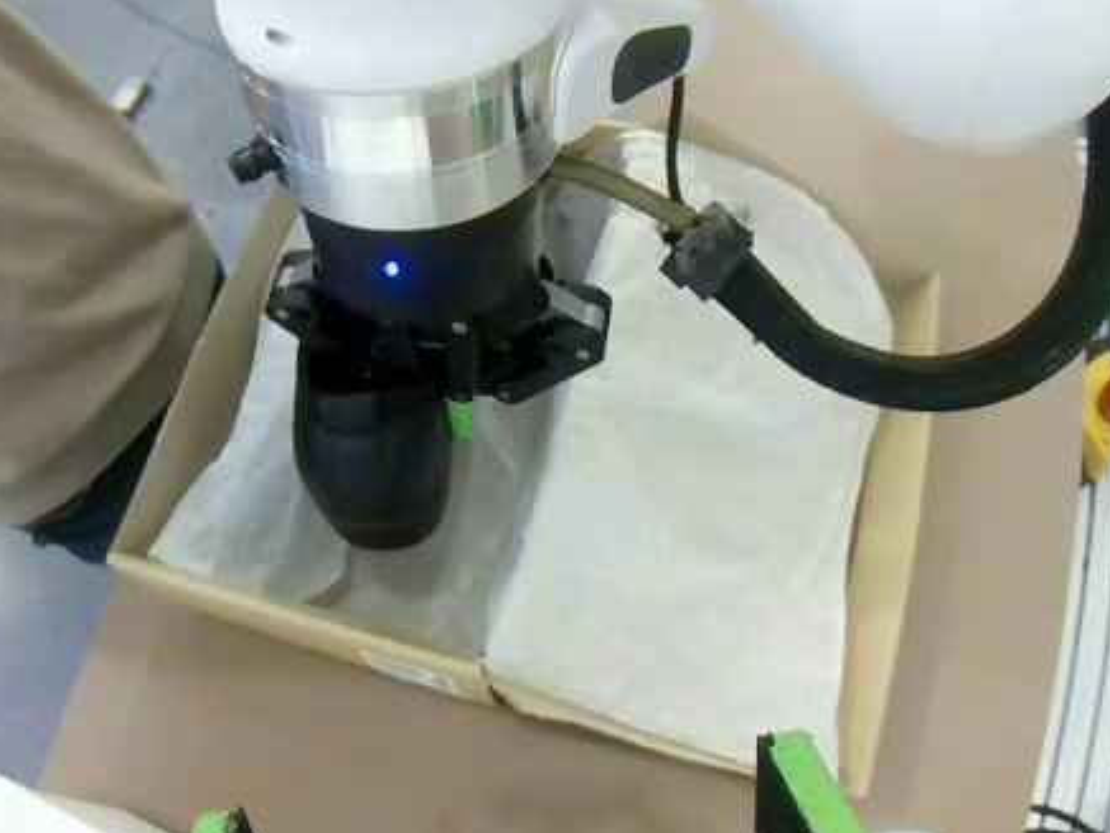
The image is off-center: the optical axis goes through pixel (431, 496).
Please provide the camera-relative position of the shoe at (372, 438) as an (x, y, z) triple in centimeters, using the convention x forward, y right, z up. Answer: [36.4, -2.4, 2.3]
